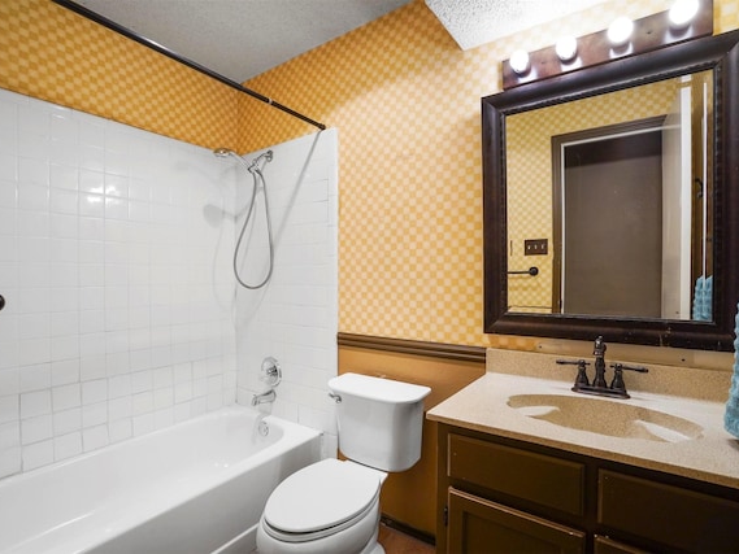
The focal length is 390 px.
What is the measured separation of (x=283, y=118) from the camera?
2.40m

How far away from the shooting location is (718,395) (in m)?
1.30

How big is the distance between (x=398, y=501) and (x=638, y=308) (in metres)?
1.38

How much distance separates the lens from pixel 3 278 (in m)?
1.65

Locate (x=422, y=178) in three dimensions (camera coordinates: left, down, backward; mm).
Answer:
(-248, -465, -1866)

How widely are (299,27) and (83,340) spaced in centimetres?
195

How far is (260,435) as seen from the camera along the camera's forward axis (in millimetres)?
2304

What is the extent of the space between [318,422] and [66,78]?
2.18 meters

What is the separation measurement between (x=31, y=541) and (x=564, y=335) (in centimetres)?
233

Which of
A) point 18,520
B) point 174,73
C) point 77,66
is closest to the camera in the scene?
point 18,520

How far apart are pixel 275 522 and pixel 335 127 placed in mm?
1856

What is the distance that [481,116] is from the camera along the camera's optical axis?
5.55 ft

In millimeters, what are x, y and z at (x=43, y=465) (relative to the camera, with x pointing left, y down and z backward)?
(1497, 864, -1747)

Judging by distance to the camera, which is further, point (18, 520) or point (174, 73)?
point (174, 73)

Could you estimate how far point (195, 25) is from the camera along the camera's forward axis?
202 cm

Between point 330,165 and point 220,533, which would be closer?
point 220,533

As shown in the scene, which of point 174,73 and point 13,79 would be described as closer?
point 13,79

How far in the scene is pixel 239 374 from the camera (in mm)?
2620

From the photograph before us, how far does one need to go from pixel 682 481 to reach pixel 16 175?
258 cm

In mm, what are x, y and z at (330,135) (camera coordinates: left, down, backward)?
(217, -779, -2159)

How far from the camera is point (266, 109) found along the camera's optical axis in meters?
2.50

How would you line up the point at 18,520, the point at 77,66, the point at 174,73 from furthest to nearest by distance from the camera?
1. the point at 174,73
2. the point at 77,66
3. the point at 18,520

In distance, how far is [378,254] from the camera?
6.59 feet
